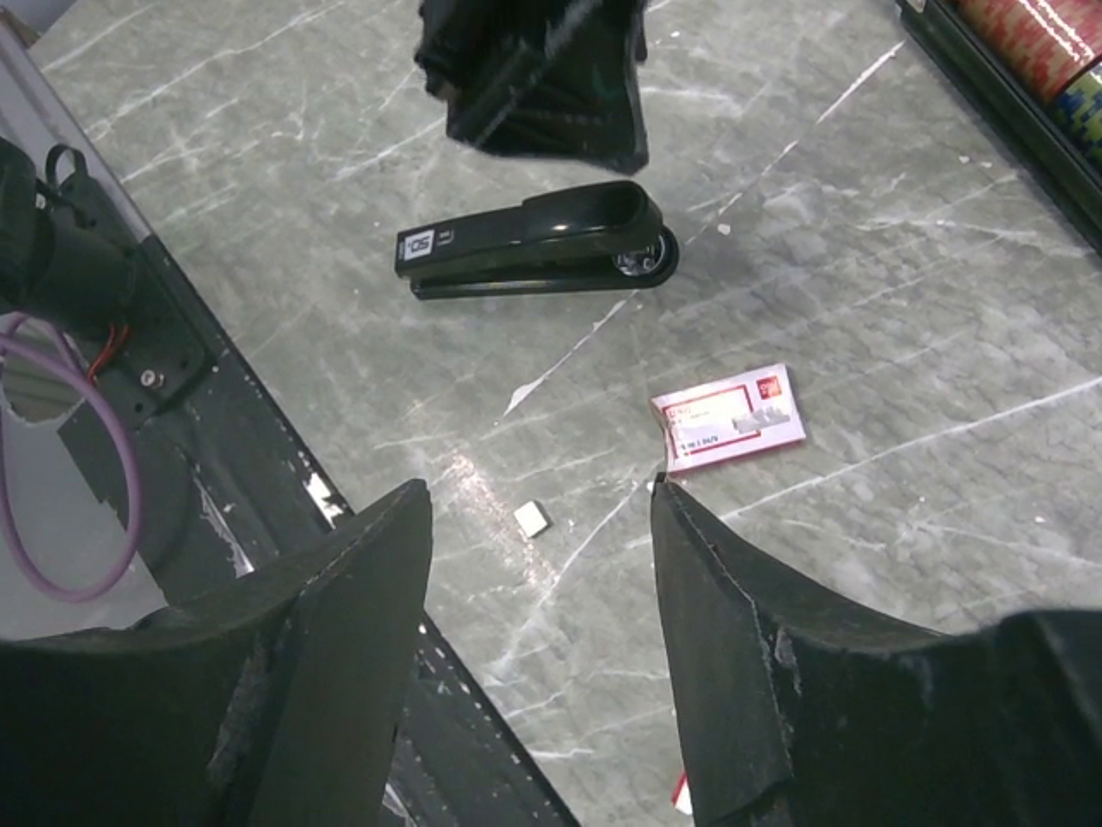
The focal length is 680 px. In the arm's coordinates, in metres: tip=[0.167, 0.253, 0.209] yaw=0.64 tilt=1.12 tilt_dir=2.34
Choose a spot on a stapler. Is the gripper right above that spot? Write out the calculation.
Stapler: pixel (594, 236)
Going straight down, the gripper lands at: (663, 537)
Error right in the image ≈ -0.020 m
Error up in the image ≈ 0.134 m
Image right, in the arm's axes = (cos(yaw), sin(yaw)) = (cos(0.64), sin(0.64)) = (0.802, 0.597)
Image up, in the arm's axes = (-sin(yaw), cos(yaw)) = (-0.597, 0.802)
Move = error right × image right + error up × image up = -0.020 × (0.802, 0.597) + 0.134 × (-0.597, 0.802) = (-0.096, 0.096) m
New position = tip + move = (0.167, 0.253) + (-0.096, 0.096) = (0.071, 0.349) m
Length of the move = √((-0.096)² + 0.096²) = 0.136 m
Lined up (within 0.02 m)? 0.136 ≥ 0.02, so no
